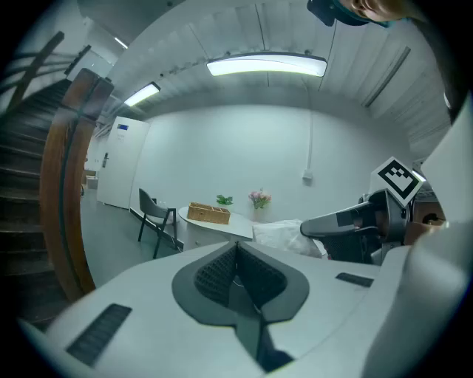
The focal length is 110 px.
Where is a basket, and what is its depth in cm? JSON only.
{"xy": [208, 213], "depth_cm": 78.8}
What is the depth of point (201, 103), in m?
1.643
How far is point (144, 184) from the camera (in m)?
1.877
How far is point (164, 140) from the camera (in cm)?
180.8
